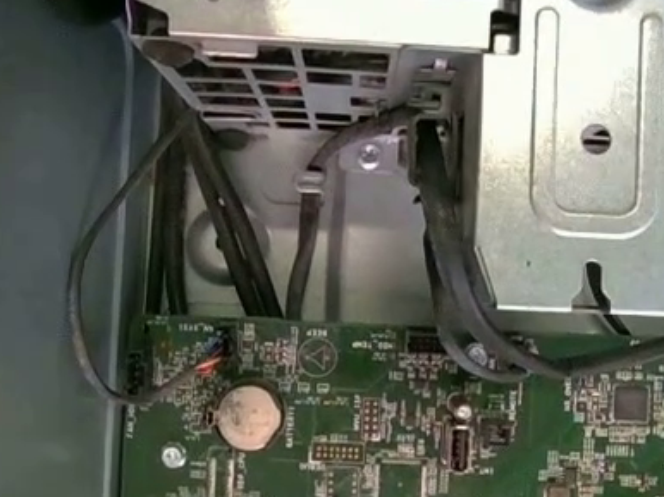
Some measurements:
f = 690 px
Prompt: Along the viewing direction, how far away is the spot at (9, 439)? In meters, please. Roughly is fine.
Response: Approx. 0.15 m.

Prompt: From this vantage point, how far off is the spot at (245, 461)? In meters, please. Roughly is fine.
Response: Approx. 0.22 m.

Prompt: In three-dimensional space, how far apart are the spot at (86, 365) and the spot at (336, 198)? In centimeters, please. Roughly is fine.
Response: Approx. 10 cm.

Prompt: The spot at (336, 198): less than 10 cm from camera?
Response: No.

